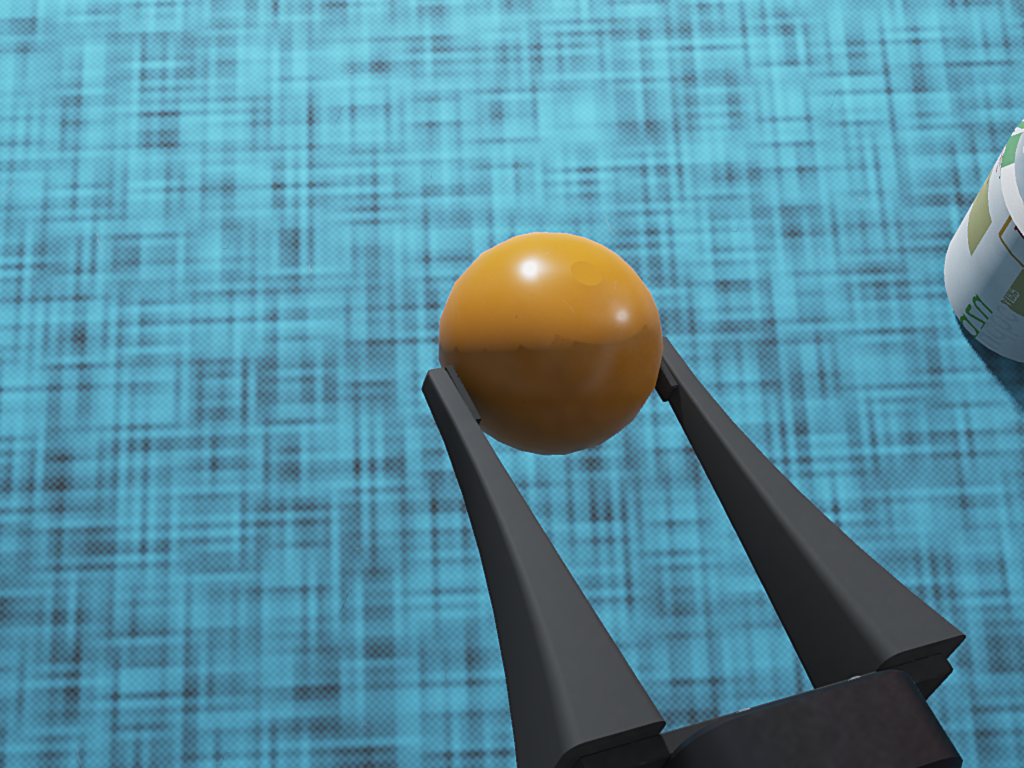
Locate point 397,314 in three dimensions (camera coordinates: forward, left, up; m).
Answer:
(0.683, 0.043, 0.026)

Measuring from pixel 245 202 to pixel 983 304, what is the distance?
27.7 cm

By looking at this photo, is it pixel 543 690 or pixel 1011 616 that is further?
pixel 1011 616

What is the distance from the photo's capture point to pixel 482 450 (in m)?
0.469

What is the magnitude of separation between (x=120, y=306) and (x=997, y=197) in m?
0.319

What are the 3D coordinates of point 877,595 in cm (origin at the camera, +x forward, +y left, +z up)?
(46.8, -9.4, -5.4)

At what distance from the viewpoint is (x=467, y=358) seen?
48.3 cm

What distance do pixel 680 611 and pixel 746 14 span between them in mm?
245

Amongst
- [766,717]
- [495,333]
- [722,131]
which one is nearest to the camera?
[766,717]

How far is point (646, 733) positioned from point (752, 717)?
0.97 inches

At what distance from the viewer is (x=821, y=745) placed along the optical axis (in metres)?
0.416

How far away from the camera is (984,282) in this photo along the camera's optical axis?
0.644 m

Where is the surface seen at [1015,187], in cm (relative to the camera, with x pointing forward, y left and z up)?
(60.4, -16.6, 6.5)

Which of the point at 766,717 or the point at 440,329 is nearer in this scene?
the point at 766,717

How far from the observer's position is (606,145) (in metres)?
0.708

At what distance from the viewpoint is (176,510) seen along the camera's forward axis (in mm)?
656

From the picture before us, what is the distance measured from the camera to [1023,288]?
62.5cm

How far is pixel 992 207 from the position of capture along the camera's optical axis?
0.618m

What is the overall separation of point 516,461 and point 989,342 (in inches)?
7.05

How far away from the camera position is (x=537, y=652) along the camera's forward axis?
42.8 centimetres

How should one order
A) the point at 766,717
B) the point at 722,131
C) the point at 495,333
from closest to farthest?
1. the point at 766,717
2. the point at 495,333
3. the point at 722,131

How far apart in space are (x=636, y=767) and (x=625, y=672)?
0.073 ft
